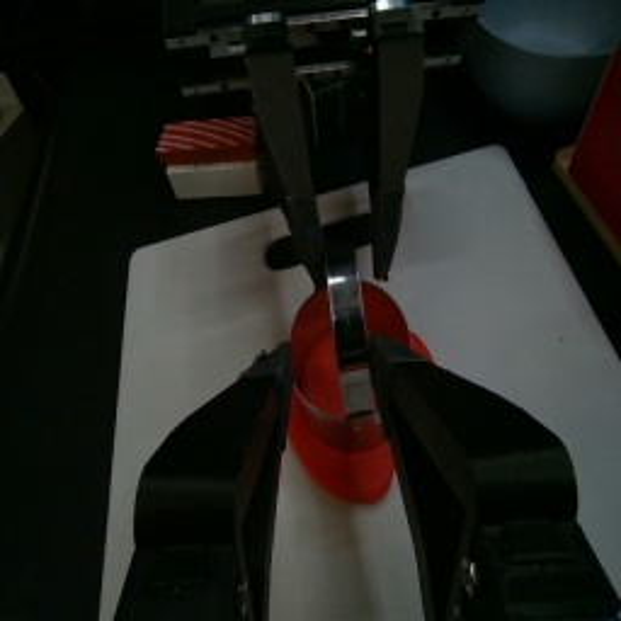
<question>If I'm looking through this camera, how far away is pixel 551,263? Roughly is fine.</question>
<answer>25 centimeters</answer>
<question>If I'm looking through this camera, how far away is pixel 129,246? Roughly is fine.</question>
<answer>30 centimeters</answer>
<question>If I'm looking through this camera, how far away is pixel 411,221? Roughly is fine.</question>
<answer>28 centimeters</answer>
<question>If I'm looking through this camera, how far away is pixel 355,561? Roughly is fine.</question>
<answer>19 centimeters</answer>
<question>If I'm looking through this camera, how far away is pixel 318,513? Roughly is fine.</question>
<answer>20 centimeters</answer>
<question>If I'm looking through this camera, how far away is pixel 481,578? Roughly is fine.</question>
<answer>7 centimeters</answer>
